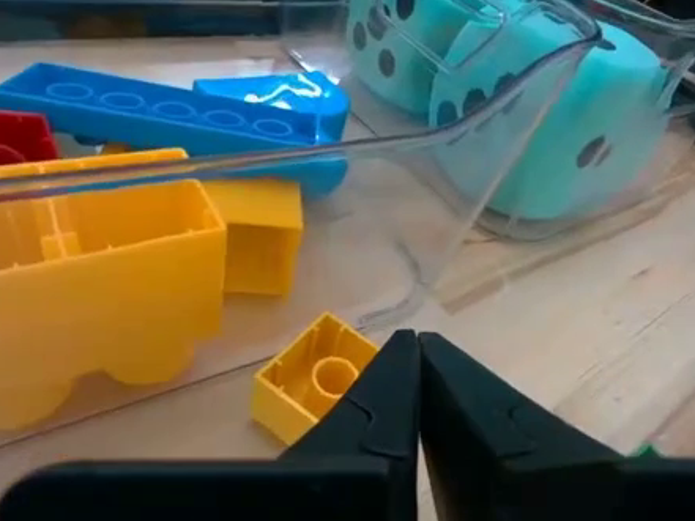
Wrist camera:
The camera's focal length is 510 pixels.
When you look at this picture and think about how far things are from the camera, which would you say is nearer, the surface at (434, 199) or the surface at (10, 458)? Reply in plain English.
In the depth comparison of the surface at (434, 199) and the surface at (10, 458), the closer one is the surface at (10, 458).
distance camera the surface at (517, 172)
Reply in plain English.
Measured from the camera, the surface at (517, 172) is 22.7 centimeters away.
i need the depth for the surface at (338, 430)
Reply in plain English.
The z-distance from the camera to the surface at (338, 430) is 6.4 centimeters.
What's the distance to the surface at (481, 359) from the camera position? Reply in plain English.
From the lens, the surface at (481, 359) is about 18.4 centimeters away.
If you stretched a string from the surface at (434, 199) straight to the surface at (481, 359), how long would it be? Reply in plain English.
The surface at (481, 359) lies at a distance from the surface at (434, 199) of about 9.6 centimeters.
